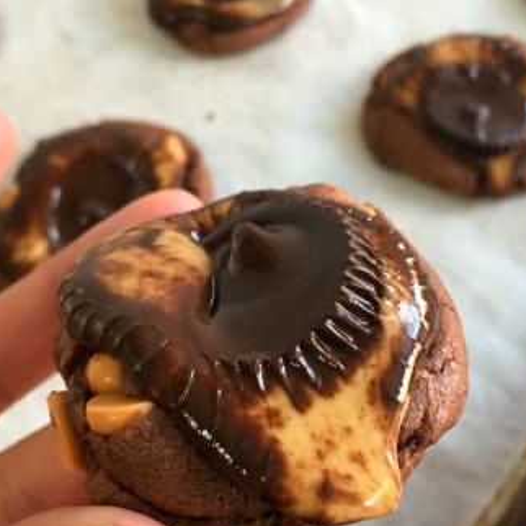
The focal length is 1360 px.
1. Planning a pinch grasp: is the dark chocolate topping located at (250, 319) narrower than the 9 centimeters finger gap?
yes
